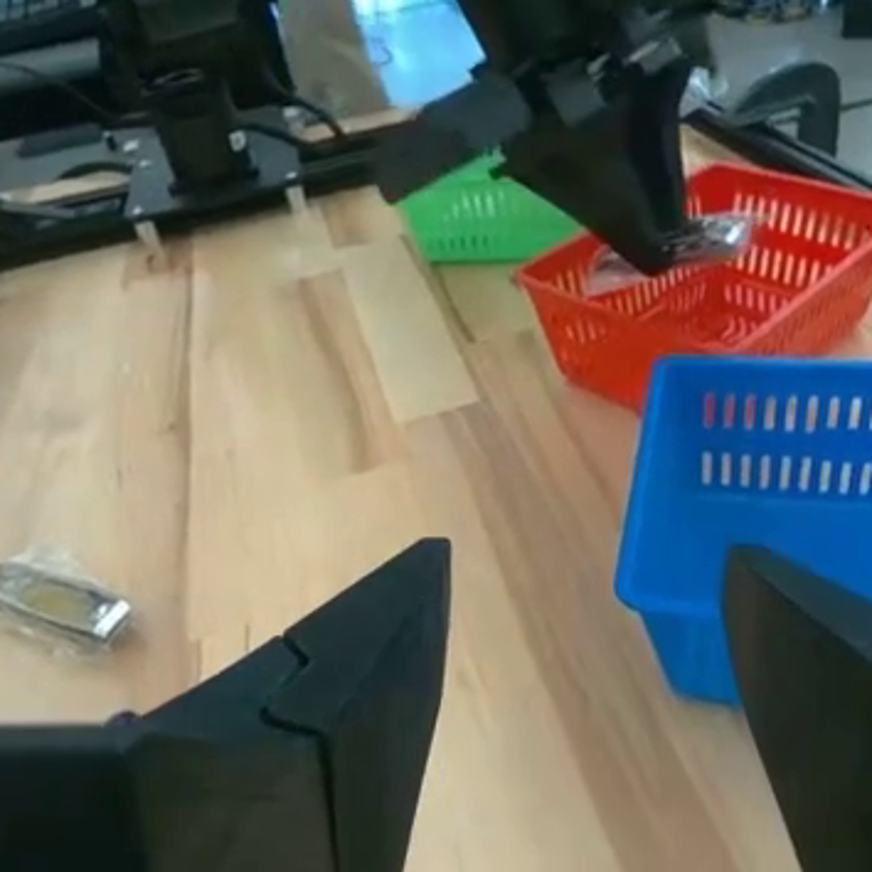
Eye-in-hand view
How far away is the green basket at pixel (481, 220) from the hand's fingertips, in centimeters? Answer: Around 38.2 centimeters.
